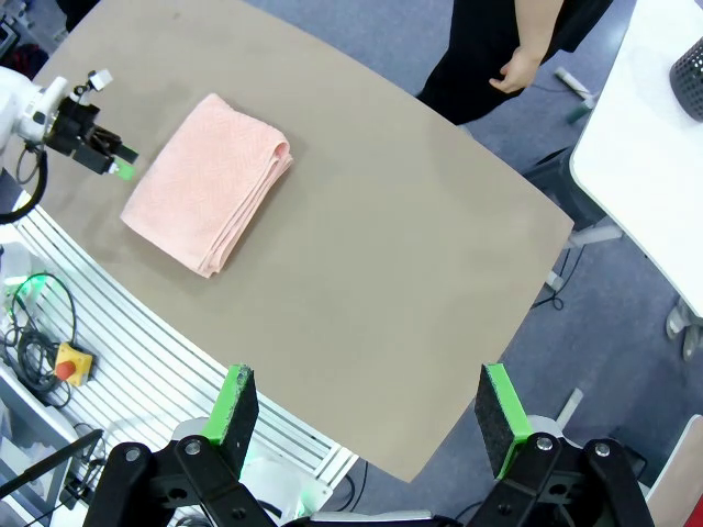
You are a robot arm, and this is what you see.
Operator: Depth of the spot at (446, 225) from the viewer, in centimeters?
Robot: 69.0 centimeters
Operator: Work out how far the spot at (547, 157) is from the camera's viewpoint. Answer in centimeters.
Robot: 169.9 centimeters
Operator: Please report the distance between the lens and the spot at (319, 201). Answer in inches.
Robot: 26.6 inches
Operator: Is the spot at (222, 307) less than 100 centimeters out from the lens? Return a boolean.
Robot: True
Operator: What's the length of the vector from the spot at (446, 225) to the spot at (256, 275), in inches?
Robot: 13.5 inches
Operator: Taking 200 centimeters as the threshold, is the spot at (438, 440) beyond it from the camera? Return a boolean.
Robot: False
